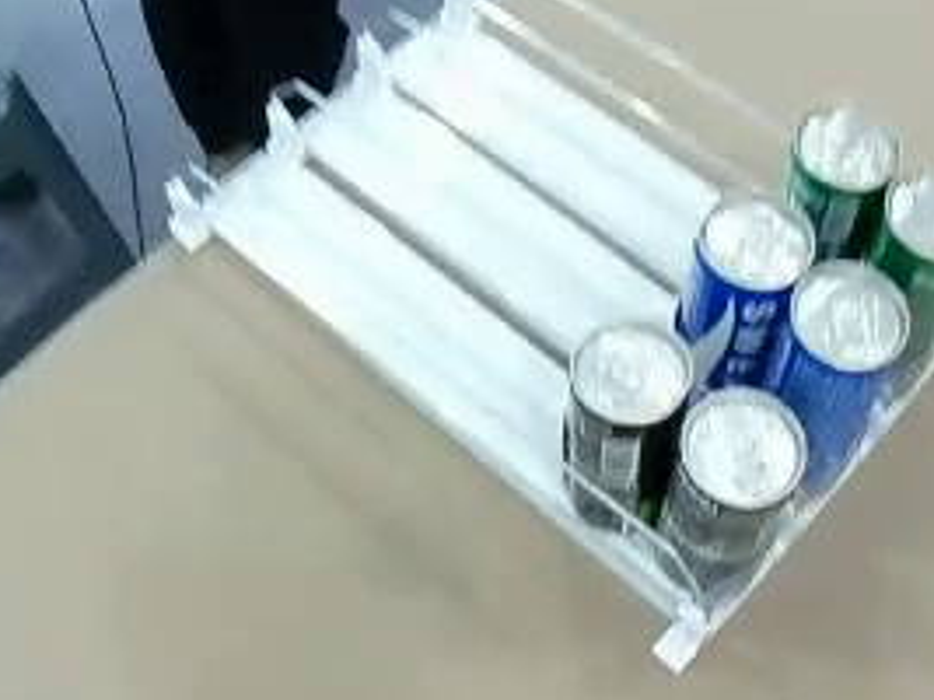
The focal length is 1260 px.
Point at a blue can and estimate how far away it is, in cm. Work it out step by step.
Position in the image: (753, 243)
Edges: (690, 277), (788, 313)
Size in the image = √((788 - 690)² + (313 - 277)²) = 104 px
Physical size ≈ 4.6 cm
Distance = focal length · physical size / size in the image = 1260 · 4.6 / 104 = 55.7 cm
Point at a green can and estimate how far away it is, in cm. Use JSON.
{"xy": [841, 155], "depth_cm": 54.9}
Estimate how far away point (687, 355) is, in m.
0.521
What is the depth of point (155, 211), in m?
1.869
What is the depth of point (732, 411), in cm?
50.5
